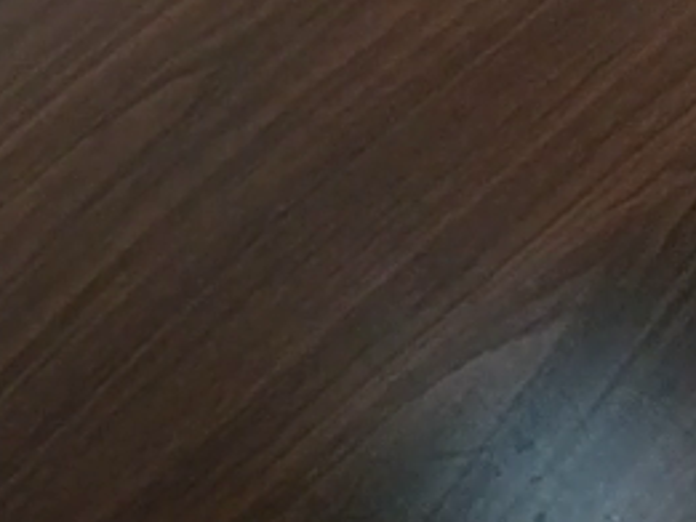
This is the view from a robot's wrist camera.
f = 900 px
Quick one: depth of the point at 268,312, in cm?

I'd estimate 31.8 centimetres.

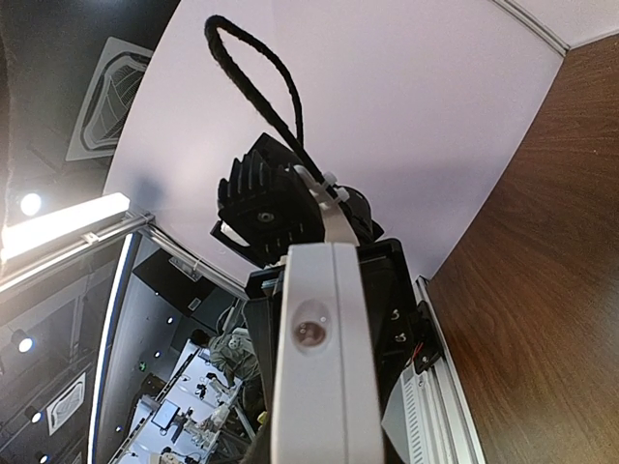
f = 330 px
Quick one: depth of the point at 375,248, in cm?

I'd estimate 18.2 centimetres.

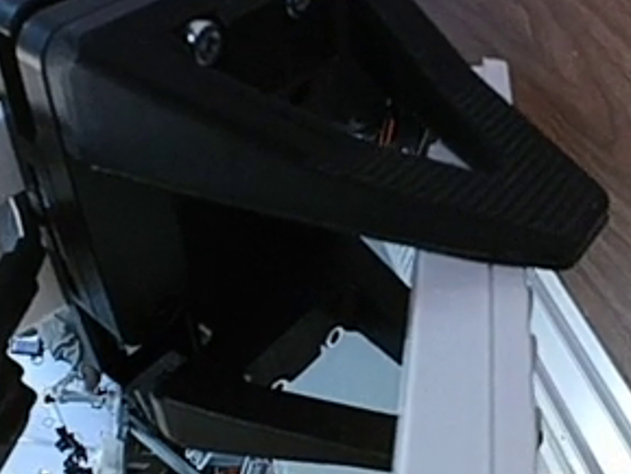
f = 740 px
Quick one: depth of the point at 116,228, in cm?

I'd estimate 12.5 centimetres.

